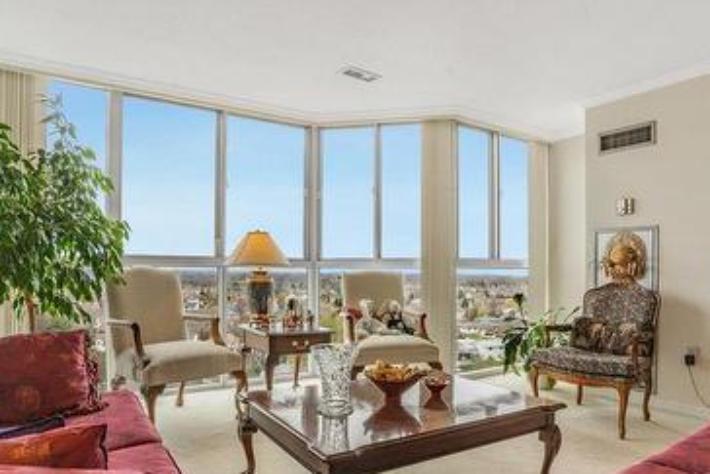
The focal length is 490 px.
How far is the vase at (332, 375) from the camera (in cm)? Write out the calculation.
Edges: (332, 342), (332, 418)
Real size ≈ 33.9 cm
Size in the image = 418 - 342 = 76 px
Depth = focal length * real size / size in the image = 490 * 33.9 / 76 = 218.6 cm
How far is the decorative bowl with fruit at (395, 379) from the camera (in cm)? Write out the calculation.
Edges: (363, 371), (427, 375)
Real size ≈ 29.8 cm
Size in the image = sqrt((427 - 363)^2 + (375 - 371)^2) = 64 px
Depth = focal length * real size / size in the image = 490 * 29.8 / 64 = 228.2 cm
